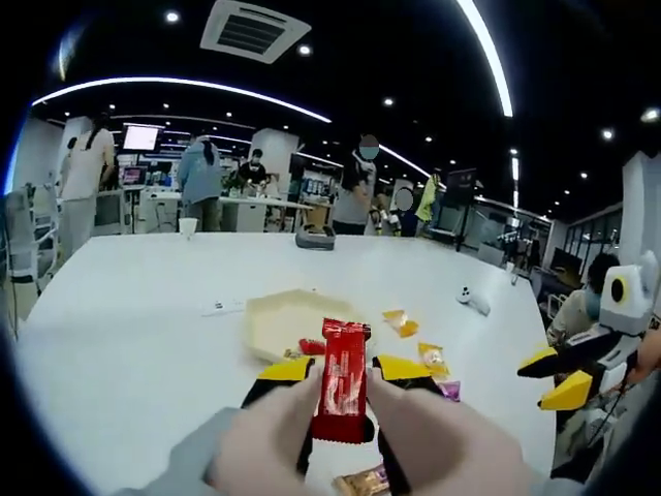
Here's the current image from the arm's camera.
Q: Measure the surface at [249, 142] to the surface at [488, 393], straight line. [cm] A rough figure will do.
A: Around 648 cm.
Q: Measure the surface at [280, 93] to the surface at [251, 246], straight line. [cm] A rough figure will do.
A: Around 367 cm.
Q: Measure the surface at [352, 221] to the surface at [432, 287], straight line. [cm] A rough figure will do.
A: Around 116 cm.
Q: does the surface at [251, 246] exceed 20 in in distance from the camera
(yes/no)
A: Yes.
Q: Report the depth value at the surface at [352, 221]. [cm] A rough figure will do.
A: Around 177 cm.
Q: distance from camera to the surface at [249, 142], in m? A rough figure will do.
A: Around 5.09 m.
